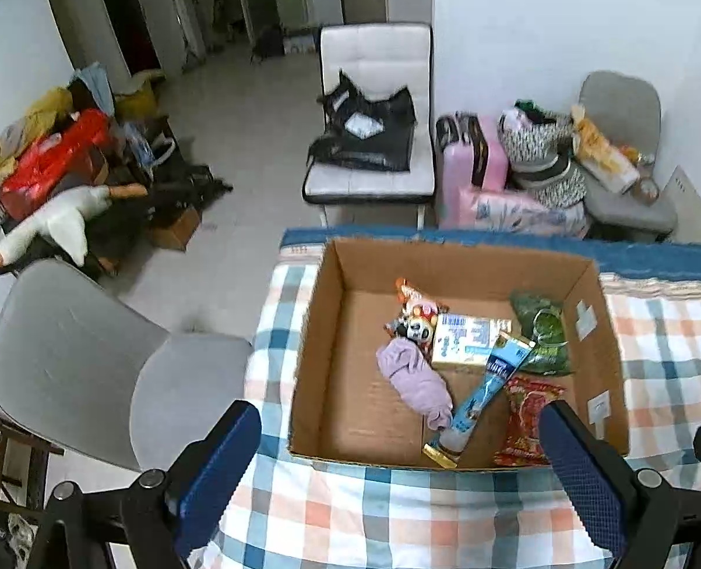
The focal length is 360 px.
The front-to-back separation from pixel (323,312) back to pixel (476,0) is 0.433 m.
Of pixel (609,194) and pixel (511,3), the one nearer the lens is pixel (511,3).
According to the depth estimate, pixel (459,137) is 1.087 m from the camera.
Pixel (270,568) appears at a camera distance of 0.301 m.
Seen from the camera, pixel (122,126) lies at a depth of 1.601 m.
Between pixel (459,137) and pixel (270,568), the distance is 1.216 m.
